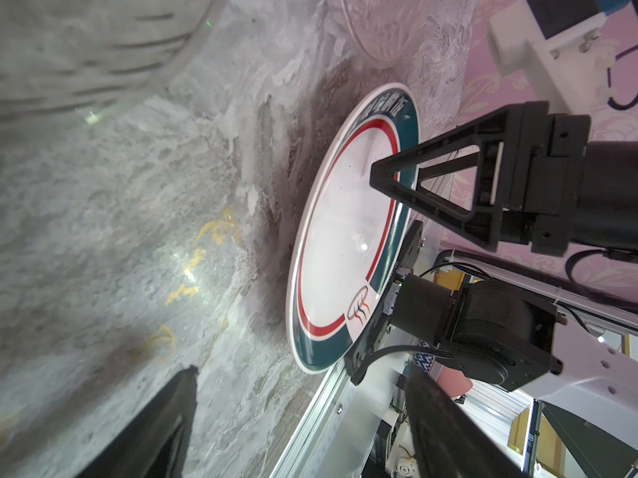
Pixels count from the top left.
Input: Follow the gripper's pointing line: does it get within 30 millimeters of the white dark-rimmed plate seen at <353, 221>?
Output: no
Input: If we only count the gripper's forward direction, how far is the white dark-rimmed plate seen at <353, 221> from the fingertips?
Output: 124 millimeters
